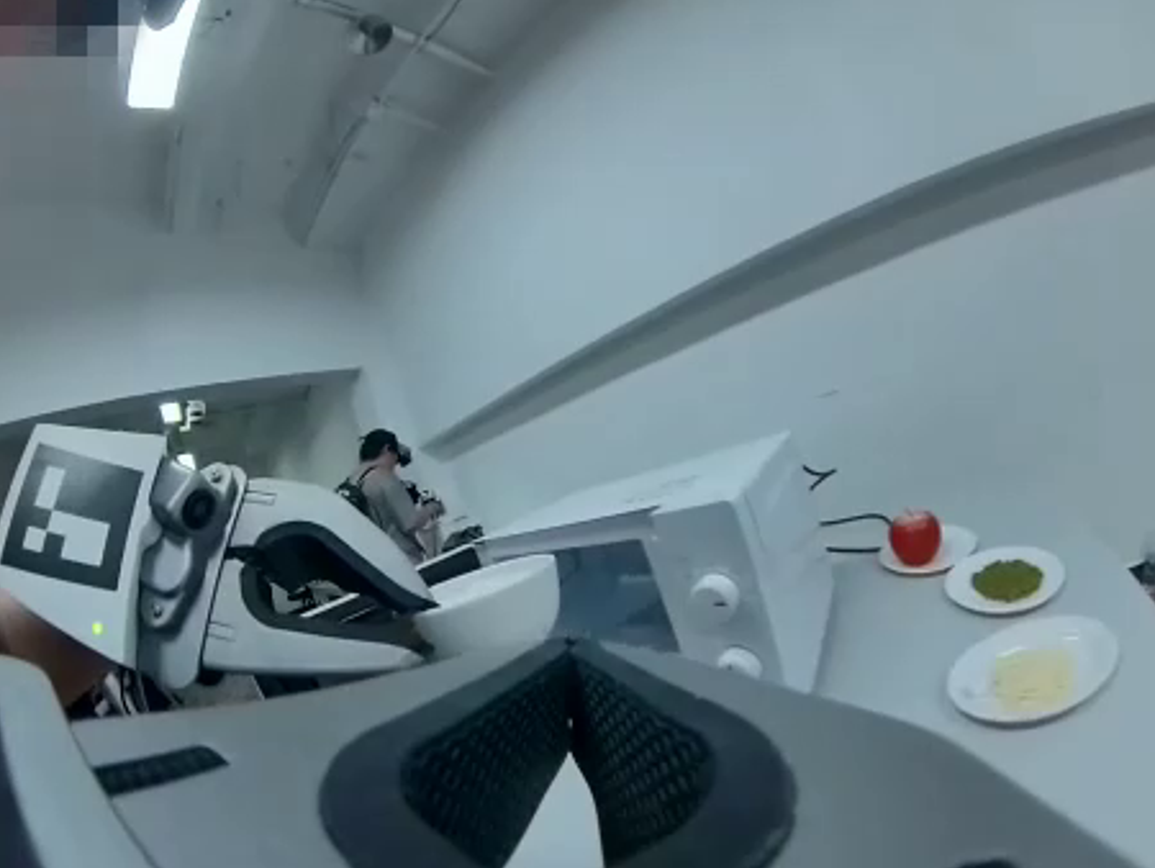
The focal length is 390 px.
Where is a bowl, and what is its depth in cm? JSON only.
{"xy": [494, 604], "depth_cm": 17.1}
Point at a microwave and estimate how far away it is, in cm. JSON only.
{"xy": [740, 538], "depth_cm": 29.3}
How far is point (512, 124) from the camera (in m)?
1.51
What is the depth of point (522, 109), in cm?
145.5
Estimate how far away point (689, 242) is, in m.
1.22
